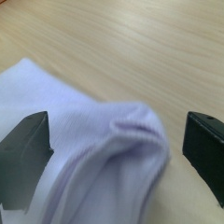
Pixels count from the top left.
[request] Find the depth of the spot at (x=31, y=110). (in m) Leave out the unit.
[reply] 0.196
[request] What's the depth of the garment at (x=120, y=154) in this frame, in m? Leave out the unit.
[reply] 0.171
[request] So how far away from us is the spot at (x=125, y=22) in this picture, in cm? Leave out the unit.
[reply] 27.1
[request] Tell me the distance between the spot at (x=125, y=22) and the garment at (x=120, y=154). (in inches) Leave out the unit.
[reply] 7.3
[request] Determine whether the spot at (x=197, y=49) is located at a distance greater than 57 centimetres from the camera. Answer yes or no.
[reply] No
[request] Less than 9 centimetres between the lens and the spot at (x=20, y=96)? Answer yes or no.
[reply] No
